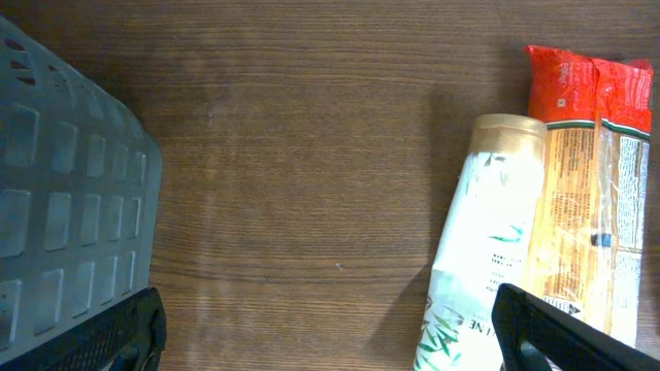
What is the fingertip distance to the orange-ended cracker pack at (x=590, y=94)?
9.6in.
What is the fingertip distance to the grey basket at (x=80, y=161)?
6.1in.
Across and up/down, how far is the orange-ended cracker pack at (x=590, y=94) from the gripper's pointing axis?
Right 7.1in, then up 1.1in.
